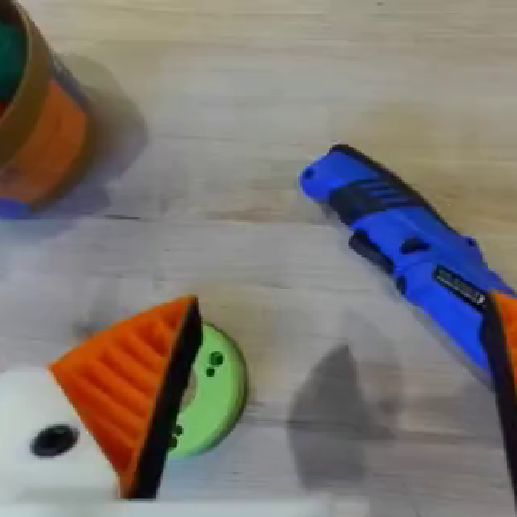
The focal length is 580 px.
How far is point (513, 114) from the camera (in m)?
0.403
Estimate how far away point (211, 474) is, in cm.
36.8
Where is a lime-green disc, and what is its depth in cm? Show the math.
Location: (214, 404)
Edge pixels: (199, 452), (229, 341)
Apparent size = sqrt((229 - 199)^2 + (452 - 341)^2) = 115 px
Physical size: about 6.9 cm
Depth = focal length * physical size / apparent size = 580 * 6.9 / 115 = 34.8 cm
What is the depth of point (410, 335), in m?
0.374
